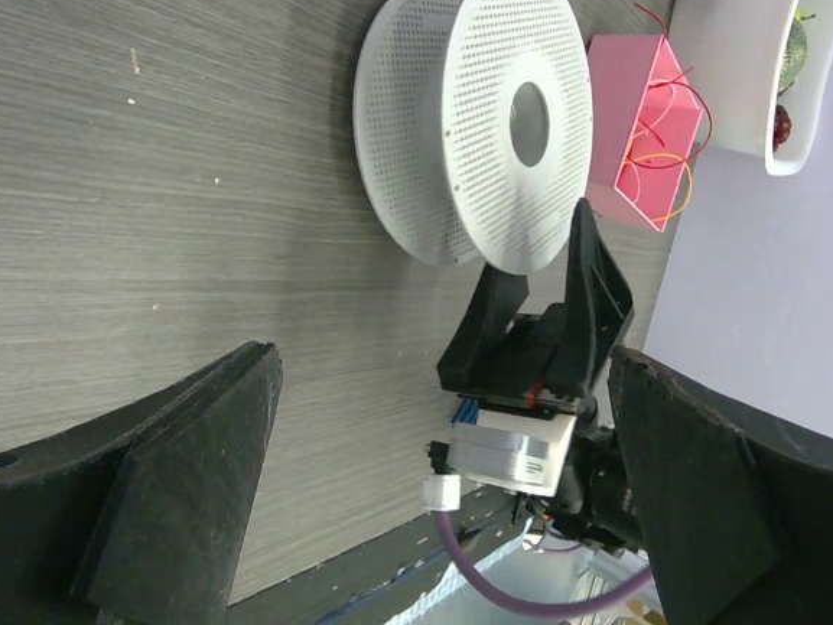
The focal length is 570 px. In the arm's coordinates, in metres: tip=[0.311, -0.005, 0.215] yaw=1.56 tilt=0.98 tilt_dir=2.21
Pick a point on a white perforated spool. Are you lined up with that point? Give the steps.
White perforated spool: at (397, 101)
Going straight down, the gripper lands at: (123, 224)
Error right in the picture ≈ 0.162 m
Error up in the picture ≈ 0.052 m
Picture right, in the arm's axes = (cos(yaw), sin(yaw)) = (cos(1.56), sin(1.56)) = (0.011, 1.000)
Picture up, in the arm's axes = (-sin(yaw), cos(yaw)) = (-1.000, 0.011)
Move = error right * picture right + error up * picture up = 0.162 * (0.011, 1.000) + 0.052 * (-1.000, 0.011) = (-0.050, 0.163) m
New position = tip + move = (0.311, -0.005) + (-0.050, 0.163) = (0.261, 0.158) m
Distance to move = sqrt((-0.050)^2 + 0.163^2) = 0.170 m
Lined up (within 0.02 m)? 0.170 >= 0.02, so no
